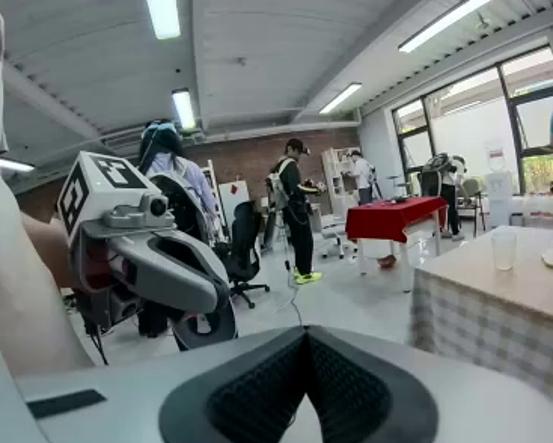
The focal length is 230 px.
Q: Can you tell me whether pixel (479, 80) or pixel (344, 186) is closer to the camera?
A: pixel (479, 80)
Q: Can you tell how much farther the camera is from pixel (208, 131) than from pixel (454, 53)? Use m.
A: 2.18 m
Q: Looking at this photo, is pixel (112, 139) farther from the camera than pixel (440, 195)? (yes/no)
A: yes
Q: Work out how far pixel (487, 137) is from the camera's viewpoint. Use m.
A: 2.76 m
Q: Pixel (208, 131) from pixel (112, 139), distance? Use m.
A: 1.93 m
